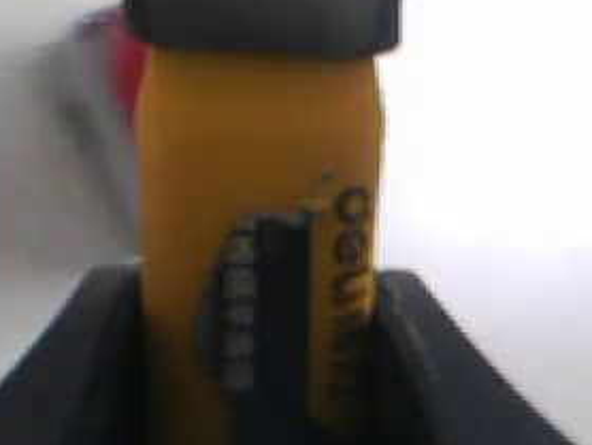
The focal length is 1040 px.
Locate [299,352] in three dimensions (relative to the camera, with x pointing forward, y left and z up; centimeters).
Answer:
(9.9, 0.0, -1.2)

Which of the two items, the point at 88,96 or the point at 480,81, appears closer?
the point at 88,96

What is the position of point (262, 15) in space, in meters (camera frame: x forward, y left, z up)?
(0.087, 0.003, 0.017)

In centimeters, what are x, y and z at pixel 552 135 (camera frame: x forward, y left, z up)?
(52.5, -12.7, 4.4)

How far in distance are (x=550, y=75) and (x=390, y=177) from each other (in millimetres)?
138

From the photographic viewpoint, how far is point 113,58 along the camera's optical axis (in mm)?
345

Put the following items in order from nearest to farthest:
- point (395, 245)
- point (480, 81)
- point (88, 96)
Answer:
1. point (88, 96)
2. point (395, 245)
3. point (480, 81)

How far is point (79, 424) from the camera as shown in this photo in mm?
85

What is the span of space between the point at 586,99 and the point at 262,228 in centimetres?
48.8

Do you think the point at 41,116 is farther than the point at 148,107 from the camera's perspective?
Yes

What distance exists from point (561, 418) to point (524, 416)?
1.293ft

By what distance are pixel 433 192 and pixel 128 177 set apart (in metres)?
0.16

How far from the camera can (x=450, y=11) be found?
19.98 inches

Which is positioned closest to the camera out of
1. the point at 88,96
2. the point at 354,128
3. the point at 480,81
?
the point at 354,128

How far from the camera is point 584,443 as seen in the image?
47.0cm

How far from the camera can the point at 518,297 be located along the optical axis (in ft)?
1.55

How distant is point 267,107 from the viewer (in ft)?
0.29

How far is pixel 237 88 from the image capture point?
0.295ft

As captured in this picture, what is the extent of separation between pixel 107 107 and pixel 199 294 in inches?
10.43

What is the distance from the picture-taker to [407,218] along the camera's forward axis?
44.9cm

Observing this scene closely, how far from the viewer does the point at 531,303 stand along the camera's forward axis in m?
0.48

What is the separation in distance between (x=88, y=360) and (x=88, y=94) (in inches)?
10.79

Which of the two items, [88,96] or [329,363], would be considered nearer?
[329,363]
